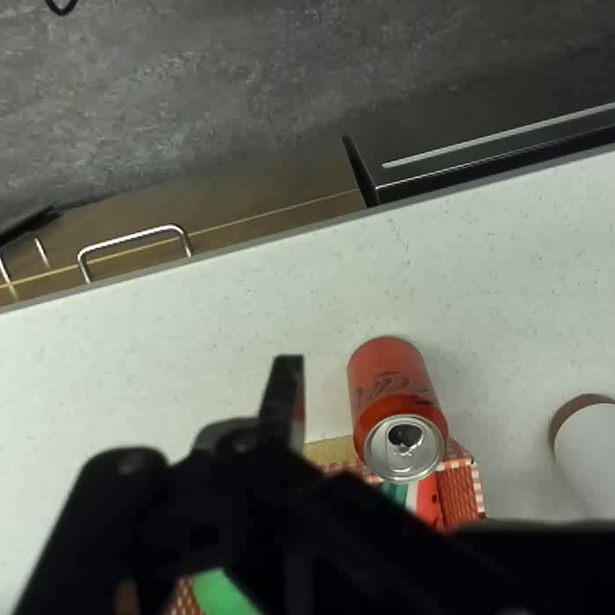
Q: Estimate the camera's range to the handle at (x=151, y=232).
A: 660 millimetres
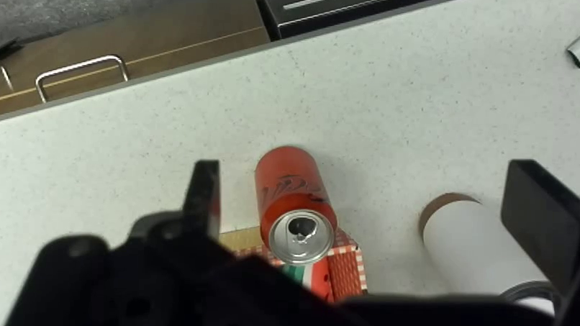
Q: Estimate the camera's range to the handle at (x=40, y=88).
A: 635 millimetres
